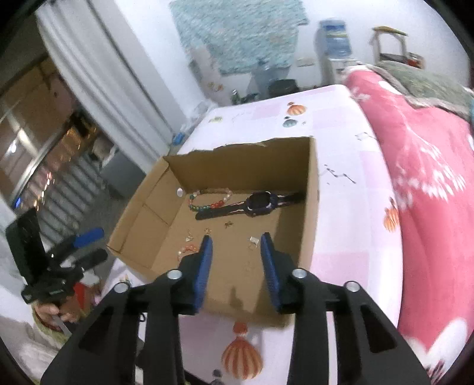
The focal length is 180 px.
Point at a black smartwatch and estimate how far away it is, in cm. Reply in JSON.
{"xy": [262, 202], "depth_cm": 30.3}
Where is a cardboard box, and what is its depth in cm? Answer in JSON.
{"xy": [148, 235], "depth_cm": 32.5}
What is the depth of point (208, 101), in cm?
167.6
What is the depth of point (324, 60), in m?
1.26
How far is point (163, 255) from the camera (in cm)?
33.6
